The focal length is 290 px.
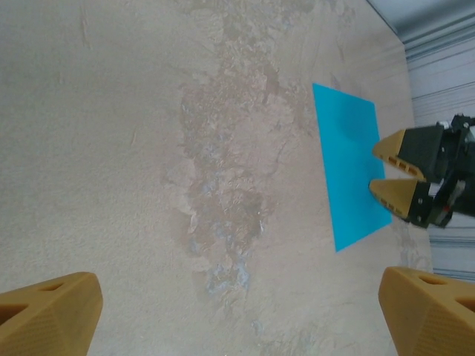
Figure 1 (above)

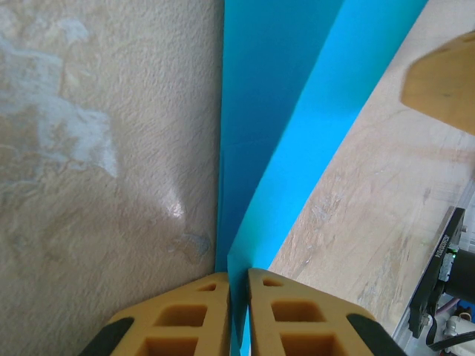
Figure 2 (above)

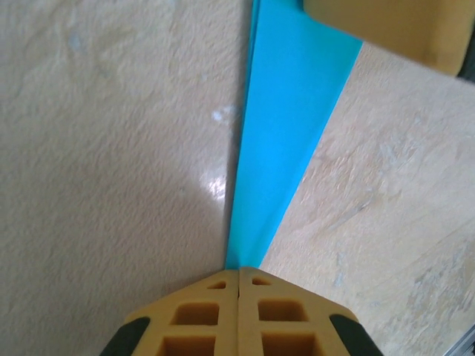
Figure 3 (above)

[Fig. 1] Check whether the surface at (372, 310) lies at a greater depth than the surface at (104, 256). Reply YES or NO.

YES

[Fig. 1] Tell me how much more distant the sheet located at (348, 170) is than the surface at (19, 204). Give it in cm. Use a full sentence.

The offset in depth of the sheet located at (348, 170) relative to the surface at (19, 204) is 24.6 cm.

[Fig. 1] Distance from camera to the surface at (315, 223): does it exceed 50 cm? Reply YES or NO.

NO

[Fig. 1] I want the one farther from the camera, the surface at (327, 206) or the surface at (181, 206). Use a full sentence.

Of the surface at (327, 206) and the surface at (181, 206), the one farther from the camera is the surface at (327, 206).

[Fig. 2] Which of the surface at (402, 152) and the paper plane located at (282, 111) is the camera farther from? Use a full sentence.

Depth comparison of the surface at (402, 152) and the paper plane located at (282, 111): the farther is the surface at (402, 152).

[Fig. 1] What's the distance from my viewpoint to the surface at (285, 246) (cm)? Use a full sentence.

The photo places the surface at (285, 246) at a depth of 26.2 cm.

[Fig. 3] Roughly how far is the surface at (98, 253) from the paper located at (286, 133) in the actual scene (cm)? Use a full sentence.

The Euclidean distance from the surface at (98, 253) to the paper located at (286, 133) measures 5.9 cm.

